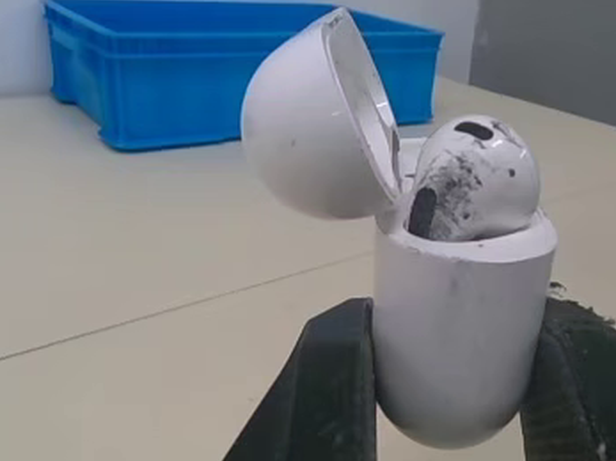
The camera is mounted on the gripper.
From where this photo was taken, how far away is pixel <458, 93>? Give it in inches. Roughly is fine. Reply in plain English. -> The z-distance from the camera to pixel <458, 93> is 31in.
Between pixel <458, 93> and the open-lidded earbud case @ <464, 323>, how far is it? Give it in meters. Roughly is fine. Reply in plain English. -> A straight line from the open-lidded earbud case @ <464, 323> to pixel <458, 93> would be 0.74m long.
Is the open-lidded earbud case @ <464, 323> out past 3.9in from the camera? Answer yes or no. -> No
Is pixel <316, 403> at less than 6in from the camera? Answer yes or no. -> Yes
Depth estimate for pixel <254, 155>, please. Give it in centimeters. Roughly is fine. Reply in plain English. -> Measured from the camera, pixel <254, 155> is 8cm away.
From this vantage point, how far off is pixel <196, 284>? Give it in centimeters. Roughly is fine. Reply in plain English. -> The z-distance from the camera to pixel <196, 284> is 33cm.
